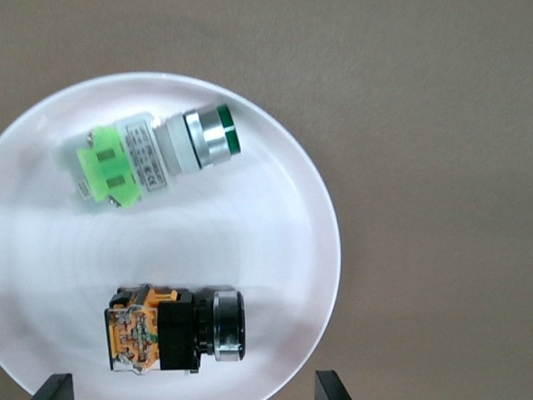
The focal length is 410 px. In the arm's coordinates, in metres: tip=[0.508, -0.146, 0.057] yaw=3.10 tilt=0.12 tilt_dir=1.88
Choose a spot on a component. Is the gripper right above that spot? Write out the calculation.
Component: pixel (160, 328)
Going straight down, the gripper lands at: (194, 339)
Gap right in the picture ≈ -0.015 m
Gap up in the picture ≈ 0.006 m
Picture right, in the arm's axes = (cos(yaw), sin(yaw)) = (cos(3.10), sin(3.10)) = (-0.999, 0.042)
Picture up, in the arm's axes = (-sin(yaw), cos(yaw)) = (-0.042, -0.999)
Move = gap right · picture right + gap up · picture up = -0.015 · (-0.999, 0.042) + 0.006 · (-0.042, -0.999) = (0.015, -0.007) m
Target = tip + move = (0.508, -0.146) + (0.015, -0.007) = (0.523, -0.153) m
Distance to move = √(0.015² + (-0.007)²) = 0.017 m
Lined up (within 0.02 m)? 0.017 < 0.02, so yes
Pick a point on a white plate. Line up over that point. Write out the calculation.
White plate: pixel (247, 224)
Going straight down, the gripper lands at: (194, 339)
Gap right in the picture ≈ 0.029 m
Gap up in the picture ≈ 0.050 m
Picture right, in the arm's axes = (cos(yaw), sin(yaw)) = (cos(3.10), sin(3.10)) = (-0.999, 0.042)
Picture up, in the arm's axes = (-sin(yaw), cos(yaw)) = (-0.042, -0.999)
Move = gap right · picture right + gap up · picture up = 0.029 · (-0.999, 0.042) + 0.050 · (-0.042, -0.999) = (-0.031, -0.049) m
Target = tip + move = (0.508, -0.146) + (-0.031, -0.049) = (0.477, -0.195) m
Distance to move = √((-0.031)² + (-0.049)²) = 0.058 m
Lined up already (within 0.02 m)? 0.058 ≥ 0.02, so no
